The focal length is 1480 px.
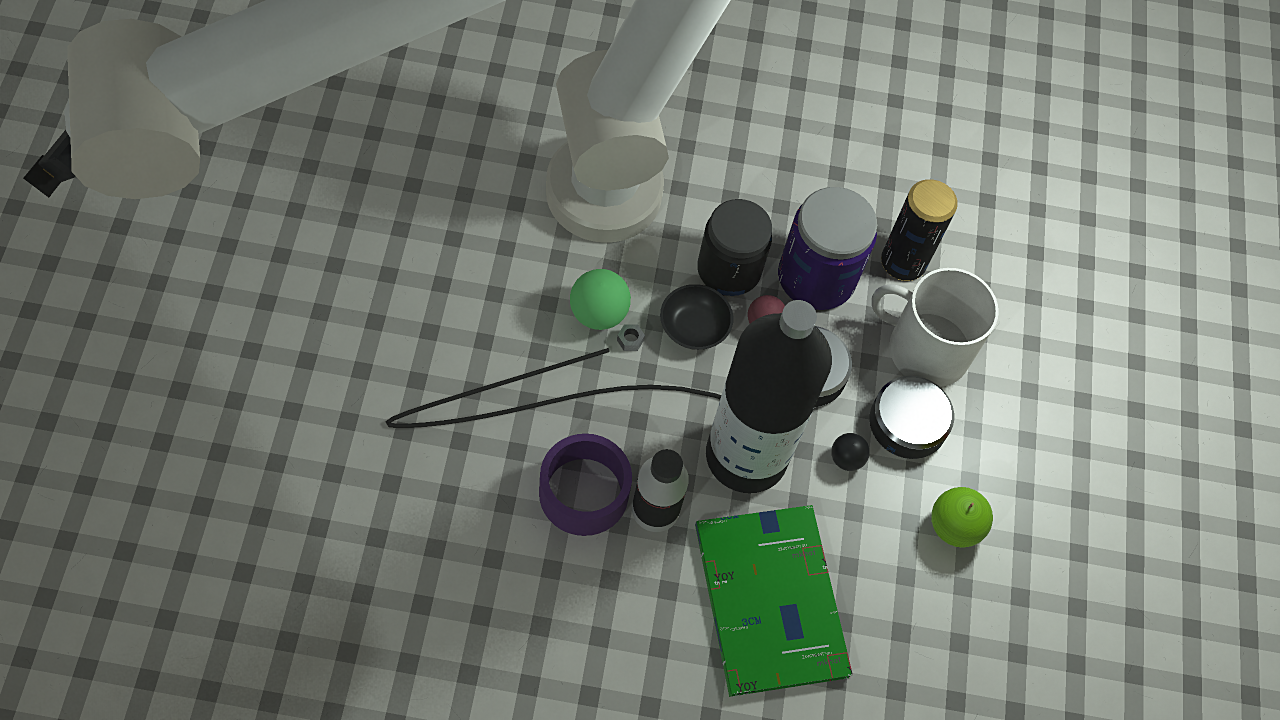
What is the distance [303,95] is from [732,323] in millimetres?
568

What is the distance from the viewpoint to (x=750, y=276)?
1.60 meters

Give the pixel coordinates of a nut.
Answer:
(630, 330)

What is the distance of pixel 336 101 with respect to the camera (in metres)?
1.71

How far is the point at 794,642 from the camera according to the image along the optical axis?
1457 mm

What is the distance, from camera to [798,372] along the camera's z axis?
51.68 inches

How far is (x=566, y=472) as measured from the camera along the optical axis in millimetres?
1530

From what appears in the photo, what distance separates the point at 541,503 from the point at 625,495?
0.09m

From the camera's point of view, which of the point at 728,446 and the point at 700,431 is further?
the point at 700,431

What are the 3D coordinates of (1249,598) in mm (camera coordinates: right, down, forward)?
(630, 247, 1530)

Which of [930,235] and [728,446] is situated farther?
[930,235]

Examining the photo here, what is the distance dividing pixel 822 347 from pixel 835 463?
0.25m

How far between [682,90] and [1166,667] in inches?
32.92

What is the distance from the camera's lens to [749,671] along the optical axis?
1441mm

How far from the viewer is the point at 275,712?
1398 millimetres

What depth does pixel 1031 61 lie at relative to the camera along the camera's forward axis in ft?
5.97

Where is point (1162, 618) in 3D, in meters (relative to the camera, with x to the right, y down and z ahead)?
(0.534, 0.264, 1.512)

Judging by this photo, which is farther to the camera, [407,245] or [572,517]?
[407,245]
